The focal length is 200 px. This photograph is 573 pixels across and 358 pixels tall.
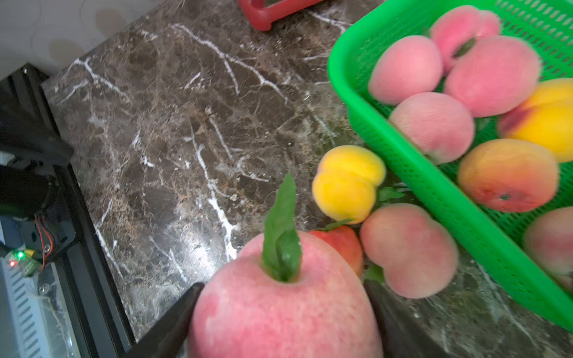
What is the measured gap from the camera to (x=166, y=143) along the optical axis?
1.074ft

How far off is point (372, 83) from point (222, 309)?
0.294 metres

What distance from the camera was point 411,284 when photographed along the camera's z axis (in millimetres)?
176

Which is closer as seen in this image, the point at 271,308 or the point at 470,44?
the point at 271,308

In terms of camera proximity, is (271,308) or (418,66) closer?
(271,308)

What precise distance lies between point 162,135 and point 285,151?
208 millimetres

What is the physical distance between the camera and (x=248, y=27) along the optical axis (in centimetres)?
38.2

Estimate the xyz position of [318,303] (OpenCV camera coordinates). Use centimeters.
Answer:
(1.1, 3.8, 6.6)

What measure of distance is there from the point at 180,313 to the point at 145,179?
30.2cm

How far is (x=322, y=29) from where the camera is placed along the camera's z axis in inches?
14.19

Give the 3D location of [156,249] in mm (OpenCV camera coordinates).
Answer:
(-179, 94, 279)

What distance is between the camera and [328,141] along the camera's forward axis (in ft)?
0.972

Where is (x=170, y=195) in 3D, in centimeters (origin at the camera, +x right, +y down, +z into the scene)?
(-17.2, 2.5, 30.0)

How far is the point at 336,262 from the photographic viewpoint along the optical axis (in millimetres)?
84

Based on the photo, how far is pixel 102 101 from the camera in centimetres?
36.9

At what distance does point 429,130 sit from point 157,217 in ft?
1.174

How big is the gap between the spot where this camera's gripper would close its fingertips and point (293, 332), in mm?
39

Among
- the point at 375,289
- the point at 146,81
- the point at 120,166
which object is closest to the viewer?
the point at 375,289

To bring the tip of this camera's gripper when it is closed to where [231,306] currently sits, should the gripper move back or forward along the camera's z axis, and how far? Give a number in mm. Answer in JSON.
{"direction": "back", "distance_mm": 34}

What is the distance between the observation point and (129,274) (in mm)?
273

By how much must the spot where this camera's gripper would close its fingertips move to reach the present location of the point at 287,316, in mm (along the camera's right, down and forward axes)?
(0, -12, -35)

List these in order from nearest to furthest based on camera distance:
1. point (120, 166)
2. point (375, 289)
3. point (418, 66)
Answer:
point (375, 289) < point (418, 66) < point (120, 166)

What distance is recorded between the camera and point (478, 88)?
209 millimetres

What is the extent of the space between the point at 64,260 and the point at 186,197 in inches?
7.53

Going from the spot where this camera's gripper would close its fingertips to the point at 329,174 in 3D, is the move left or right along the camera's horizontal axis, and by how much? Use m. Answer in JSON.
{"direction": "right", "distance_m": 0.047}

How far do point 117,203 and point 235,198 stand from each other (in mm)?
188

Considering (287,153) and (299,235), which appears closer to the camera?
(299,235)
